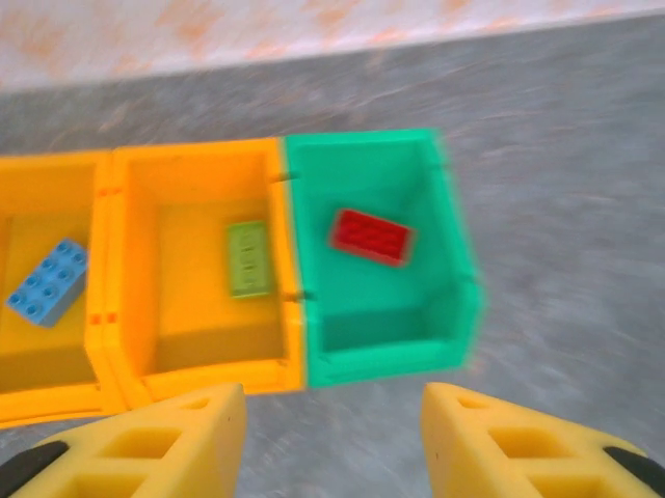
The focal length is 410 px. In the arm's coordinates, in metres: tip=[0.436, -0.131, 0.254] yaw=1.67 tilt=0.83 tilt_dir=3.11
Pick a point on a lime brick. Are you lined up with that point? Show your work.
Lime brick: pixel (246, 259)
Spot straight below the gripper: (296, 405)
Error right in the picture ~ -0.044 m
Error up in the picture ~ 0.114 m
Picture right, in the arm's axes = (cos(yaw), sin(yaw)) = (cos(1.67), sin(1.67)) = (-0.099, 0.995)
Picture up, in the arm's axes = (-sin(yaw), cos(yaw)) = (-0.995, -0.099)
Move = error right * picture right + error up * picture up = -0.044 * (-0.099, 0.995) + 0.114 * (-0.995, -0.099) = (-0.109, -0.055) m
Target = tip + move = (0.436, -0.131) + (-0.109, -0.055) = (0.327, -0.186) m
Distance to move = sqrt((-0.109)**2 + (-0.055)**2) = 0.122 m
Lined up (within 0.02 m)? 0.122 >= 0.02, so no
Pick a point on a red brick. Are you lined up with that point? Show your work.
Red brick: pixel (371, 236)
Spot straight below the gripper: (296, 405)
Error right in the picture ~ 0.060 m
Error up in the picture ~ 0.134 m
Picture right, in the arm's axes = (cos(yaw), sin(yaw)) = (cos(1.67), sin(1.67)) = (-0.099, 0.995)
Picture up, in the arm's axes = (-sin(yaw), cos(yaw)) = (-0.995, -0.099)
Move = error right * picture right + error up * picture up = 0.060 * (-0.099, 0.995) + 0.134 * (-0.995, -0.099) = (-0.139, 0.046) m
Target = tip + move = (0.436, -0.131) + (-0.139, 0.046) = (0.297, -0.085) m
Distance to move = sqrt((-0.139)**2 + 0.046**2) = 0.146 m
Lined up (within 0.02 m)? 0.146 >= 0.02, so no
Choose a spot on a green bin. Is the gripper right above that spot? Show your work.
Green bin: pixel (394, 358)
Spot straight below the gripper: (296, 405)
Error right in the picture ~ 0.068 m
Error up in the picture ~ 0.030 m
Picture right, in the arm's axes = (cos(yaw), sin(yaw)) = (cos(1.67), sin(1.67)) = (-0.099, 0.995)
Picture up, in the arm's axes = (-sin(yaw), cos(yaw)) = (-0.995, -0.099)
Move = error right * picture right + error up * picture up = 0.068 * (-0.099, 0.995) + 0.030 * (-0.995, -0.099) = (-0.037, 0.065) m
Target = tip + move = (0.436, -0.131) + (-0.037, 0.065) = (0.399, -0.066) m
Distance to move = sqrt((-0.037)**2 + 0.065**2) = 0.075 m
Lined up (within 0.02 m)? 0.075 >= 0.02, so no
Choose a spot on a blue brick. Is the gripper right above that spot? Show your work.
Blue brick: pixel (45, 282)
Spot straight below the gripper: (296, 405)
Error right in the picture ~ -0.194 m
Error up in the picture ~ 0.088 m
Picture right, in the arm's axes = (cos(yaw), sin(yaw)) = (cos(1.67), sin(1.67)) = (-0.099, 0.995)
Picture up, in the arm's axes = (-sin(yaw), cos(yaw)) = (-0.995, -0.099)
Move = error right * picture right + error up * picture up = -0.194 * (-0.099, 0.995) + 0.088 * (-0.995, -0.099) = (-0.068, -0.202) m
Target = tip + move = (0.436, -0.131) + (-0.068, -0.202) = (0.368, -0.333) m
Distance to move = sqrt((-0.068)**2 + (-0.202)**2) = 0.213 m
Lined up (within 0.02 m)? 0.213 >= 0.02, so no
